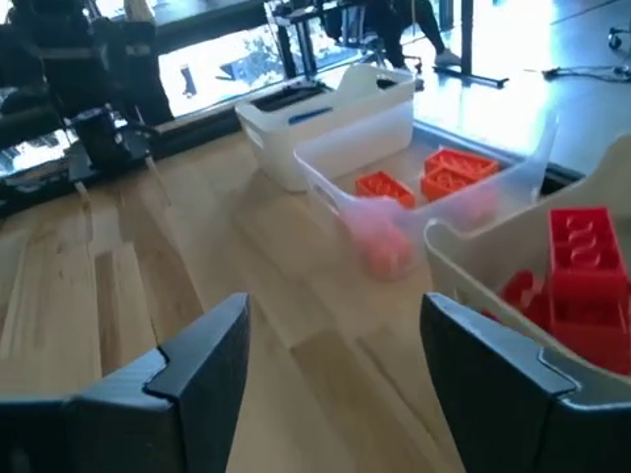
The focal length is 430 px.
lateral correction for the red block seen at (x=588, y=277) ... right
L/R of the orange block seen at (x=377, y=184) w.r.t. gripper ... right
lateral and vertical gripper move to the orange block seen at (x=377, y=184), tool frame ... 65 mm to the right and 44 mm down
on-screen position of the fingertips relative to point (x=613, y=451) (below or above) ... above
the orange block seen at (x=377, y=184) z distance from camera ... 424 mm
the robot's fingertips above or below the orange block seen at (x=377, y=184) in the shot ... below
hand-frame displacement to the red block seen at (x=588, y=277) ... 133 mm to the right, 38 mm down and 96 mm forward
